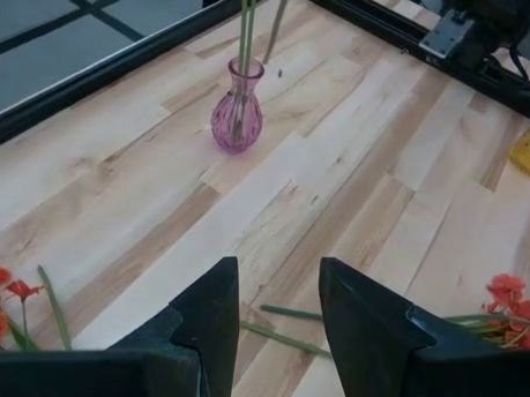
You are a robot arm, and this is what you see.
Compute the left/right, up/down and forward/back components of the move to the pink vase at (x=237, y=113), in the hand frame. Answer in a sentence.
For the tool tip to get to the pink vase at (x=237, y=113), move it 2 cm to the left, 2 cm up and 33 cm forward.
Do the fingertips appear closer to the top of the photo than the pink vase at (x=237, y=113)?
No.
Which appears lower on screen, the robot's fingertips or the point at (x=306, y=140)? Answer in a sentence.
In the 2D image, the robot's fingertips appear lower than the point at (x=306, y=140).
